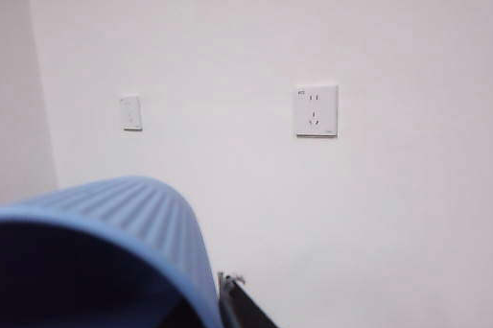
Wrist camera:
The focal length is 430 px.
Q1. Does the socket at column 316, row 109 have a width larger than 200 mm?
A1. no

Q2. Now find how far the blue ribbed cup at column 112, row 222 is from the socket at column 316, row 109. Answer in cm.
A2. About 69.9 cm, straight-line.

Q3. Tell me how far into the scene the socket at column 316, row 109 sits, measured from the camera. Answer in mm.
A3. Maybe 746 mm.

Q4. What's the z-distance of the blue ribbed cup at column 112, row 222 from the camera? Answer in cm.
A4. Depth: 9.5 cm.

